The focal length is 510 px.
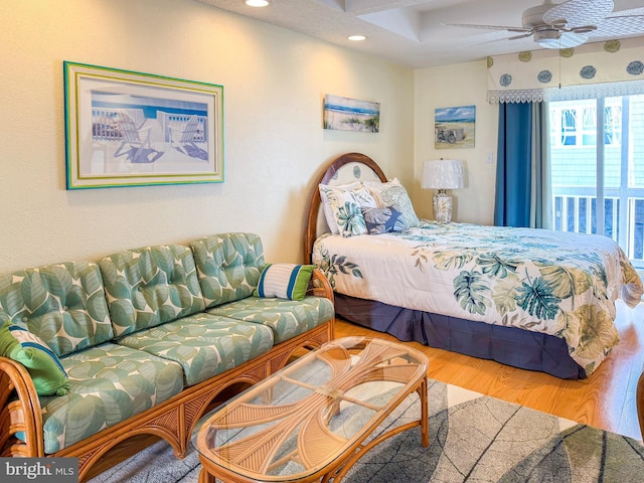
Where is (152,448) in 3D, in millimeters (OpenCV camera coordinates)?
(-773, 942, 2303)

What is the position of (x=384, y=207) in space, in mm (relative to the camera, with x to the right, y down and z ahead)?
(543, -291, 4363)

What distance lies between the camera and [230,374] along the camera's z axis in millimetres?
2459

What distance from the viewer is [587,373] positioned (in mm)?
2971

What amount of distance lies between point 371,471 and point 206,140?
2206 millimetres

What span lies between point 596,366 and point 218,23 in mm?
3192

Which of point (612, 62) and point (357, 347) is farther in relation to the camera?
point (612, 62)

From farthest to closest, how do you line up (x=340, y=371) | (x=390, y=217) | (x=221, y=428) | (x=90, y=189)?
(x=390, y=217) → (x=90, y=189) → (x=340, y=371) → (x=221, y=428)

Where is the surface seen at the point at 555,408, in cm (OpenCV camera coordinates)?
(124, 88, 268)

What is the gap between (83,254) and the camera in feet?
8.80

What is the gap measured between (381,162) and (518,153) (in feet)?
4.35

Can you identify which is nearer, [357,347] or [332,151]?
[357,347]

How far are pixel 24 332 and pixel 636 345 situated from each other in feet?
12.1

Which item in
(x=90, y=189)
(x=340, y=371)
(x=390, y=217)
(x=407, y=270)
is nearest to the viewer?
(x=340, y=371)

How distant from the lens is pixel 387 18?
3.90m

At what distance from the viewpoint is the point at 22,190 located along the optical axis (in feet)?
7.91

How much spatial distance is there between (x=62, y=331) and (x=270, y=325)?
100 cm

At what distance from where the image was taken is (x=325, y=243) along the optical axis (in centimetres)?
405

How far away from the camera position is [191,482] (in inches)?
80.7

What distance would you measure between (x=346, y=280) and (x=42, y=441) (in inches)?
98.7

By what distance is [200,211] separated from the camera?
10.9 feet

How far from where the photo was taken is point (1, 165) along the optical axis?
233 cm

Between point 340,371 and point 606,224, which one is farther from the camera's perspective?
point 606,224
